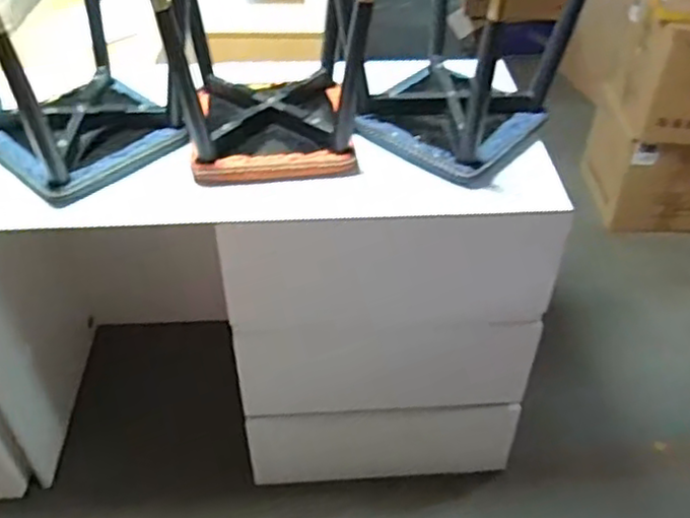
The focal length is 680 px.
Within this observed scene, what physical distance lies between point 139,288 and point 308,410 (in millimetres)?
749

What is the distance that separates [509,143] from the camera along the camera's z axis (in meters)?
1.276

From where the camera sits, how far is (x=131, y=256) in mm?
2025

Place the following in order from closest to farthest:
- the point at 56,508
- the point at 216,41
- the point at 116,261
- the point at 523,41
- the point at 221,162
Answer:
the point at 221,162
the point at 216,41
the point at 56,508
the point at 116,261
the point at 523,41

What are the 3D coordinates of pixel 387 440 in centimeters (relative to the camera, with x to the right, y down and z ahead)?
(9.9, 42.0, 165.1)

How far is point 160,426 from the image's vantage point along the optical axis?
1775 mm

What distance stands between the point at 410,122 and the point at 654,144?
1234 millimetres

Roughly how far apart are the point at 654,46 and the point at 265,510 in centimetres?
169.9

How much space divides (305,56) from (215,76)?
0.615 ft

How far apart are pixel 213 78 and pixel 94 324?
97.0cm

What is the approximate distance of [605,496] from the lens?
5.274 ft

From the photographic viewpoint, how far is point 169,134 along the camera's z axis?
125.0cm

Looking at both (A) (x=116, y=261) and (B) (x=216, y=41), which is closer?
(B) (x=216, y=41)

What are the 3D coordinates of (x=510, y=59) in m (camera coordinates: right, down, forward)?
(0.380, -0.459, 1.528)

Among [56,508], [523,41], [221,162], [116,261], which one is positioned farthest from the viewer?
[523,41]

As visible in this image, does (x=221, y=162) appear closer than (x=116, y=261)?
Yes

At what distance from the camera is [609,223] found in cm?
249.7

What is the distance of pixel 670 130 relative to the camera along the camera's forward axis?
6.882 ft

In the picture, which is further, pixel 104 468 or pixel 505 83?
pixel 104 468

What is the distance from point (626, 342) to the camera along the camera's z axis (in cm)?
200.8

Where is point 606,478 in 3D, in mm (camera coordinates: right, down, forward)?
(605, 503, 1620)

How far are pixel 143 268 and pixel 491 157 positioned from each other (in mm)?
1207

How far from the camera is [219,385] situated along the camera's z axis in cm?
179.4
